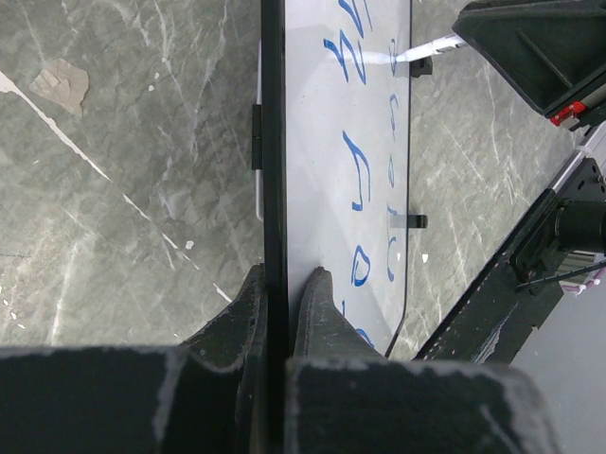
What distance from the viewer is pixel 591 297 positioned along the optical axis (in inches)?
22.38

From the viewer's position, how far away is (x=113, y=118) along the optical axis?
295mm

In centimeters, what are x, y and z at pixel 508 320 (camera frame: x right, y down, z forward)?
(25.1, 11.4, 49.1)

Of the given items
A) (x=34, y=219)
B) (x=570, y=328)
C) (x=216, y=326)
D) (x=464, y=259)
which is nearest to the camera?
(x=216, y=326)

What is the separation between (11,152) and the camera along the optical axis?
270mm

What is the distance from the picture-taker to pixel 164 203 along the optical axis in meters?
0.314

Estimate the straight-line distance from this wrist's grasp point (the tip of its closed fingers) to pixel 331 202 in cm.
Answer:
3.2

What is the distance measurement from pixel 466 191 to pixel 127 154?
0.345m

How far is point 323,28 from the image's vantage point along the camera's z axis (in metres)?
0.143

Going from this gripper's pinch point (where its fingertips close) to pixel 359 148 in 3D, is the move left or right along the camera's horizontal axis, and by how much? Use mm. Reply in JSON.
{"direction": "right", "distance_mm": 31}

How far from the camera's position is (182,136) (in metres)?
0.317

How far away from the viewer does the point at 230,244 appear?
1.112 feet

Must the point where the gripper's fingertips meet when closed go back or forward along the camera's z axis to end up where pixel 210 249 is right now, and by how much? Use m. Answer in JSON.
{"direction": "forward", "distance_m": 0.183}

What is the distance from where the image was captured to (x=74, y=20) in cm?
28.0

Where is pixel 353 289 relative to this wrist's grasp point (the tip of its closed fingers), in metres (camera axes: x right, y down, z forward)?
(0.027, 0.011, 0.041)

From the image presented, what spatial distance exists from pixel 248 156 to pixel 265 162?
0.231 m

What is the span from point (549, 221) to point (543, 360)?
0.610ft

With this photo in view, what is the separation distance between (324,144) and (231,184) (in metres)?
0.200

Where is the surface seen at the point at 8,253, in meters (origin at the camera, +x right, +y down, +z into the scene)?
(-0.197, 0.017, 0.274)

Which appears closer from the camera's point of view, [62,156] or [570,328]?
[62,156]

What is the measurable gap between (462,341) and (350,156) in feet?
1.187

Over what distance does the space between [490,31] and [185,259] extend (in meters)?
0.265

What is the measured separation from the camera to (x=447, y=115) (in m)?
0.432

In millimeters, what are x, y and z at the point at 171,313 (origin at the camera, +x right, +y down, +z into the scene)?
(-103, 68, 323)

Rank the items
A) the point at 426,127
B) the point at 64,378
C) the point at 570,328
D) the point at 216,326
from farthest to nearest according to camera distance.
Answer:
the point at 570,328
the point at 426,127
the point at 216,326
the point at 64,378

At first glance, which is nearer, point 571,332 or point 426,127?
point 426,127

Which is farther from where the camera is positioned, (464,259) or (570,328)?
(570,328)
